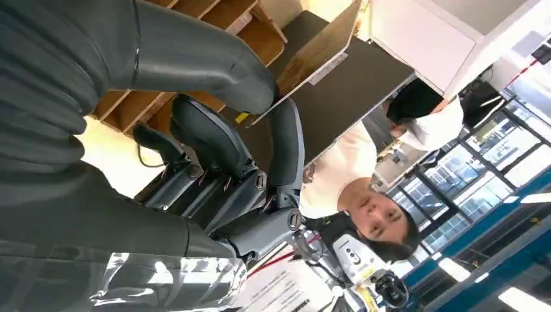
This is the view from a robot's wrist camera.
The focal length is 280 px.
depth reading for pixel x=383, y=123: 2.57 meters
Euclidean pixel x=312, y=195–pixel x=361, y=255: 1.14 meters
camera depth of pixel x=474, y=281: 3.38 meters
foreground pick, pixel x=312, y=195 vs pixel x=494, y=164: pixel x=312, y=195
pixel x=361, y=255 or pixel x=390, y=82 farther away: pixel x=361, y=255
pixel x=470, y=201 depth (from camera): 4.25 meters
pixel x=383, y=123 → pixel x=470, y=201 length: 2.78 meters
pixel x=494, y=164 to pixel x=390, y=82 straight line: 4.80 meters
